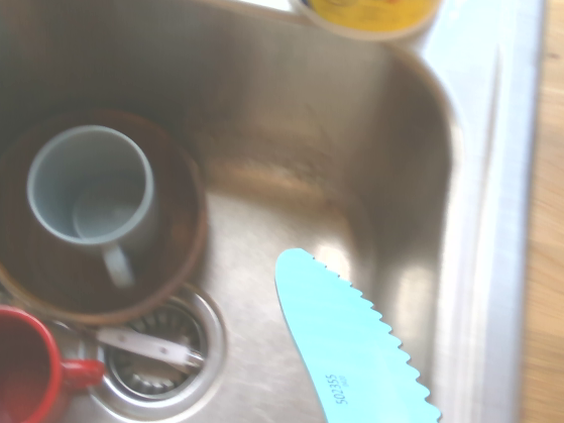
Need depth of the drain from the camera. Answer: Approx. 479 mm.
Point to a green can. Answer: I'd need a view that shows the green can, and this one doesn't.
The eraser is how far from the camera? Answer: I'd need a view that shows the eraser, and this one doesn't.
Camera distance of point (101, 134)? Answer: Approx. 455 mm.
